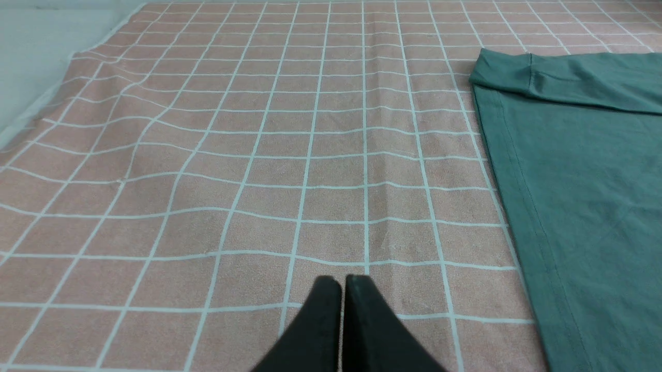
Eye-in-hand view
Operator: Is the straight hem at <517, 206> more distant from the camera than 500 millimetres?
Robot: No.
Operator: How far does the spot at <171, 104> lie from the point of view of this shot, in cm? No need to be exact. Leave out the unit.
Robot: 46
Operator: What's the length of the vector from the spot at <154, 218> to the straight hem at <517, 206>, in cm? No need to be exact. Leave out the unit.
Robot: 26
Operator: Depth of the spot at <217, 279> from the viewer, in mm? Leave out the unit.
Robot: 288
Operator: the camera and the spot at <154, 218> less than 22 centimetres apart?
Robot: No.
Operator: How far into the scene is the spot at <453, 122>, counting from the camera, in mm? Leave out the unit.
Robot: 431
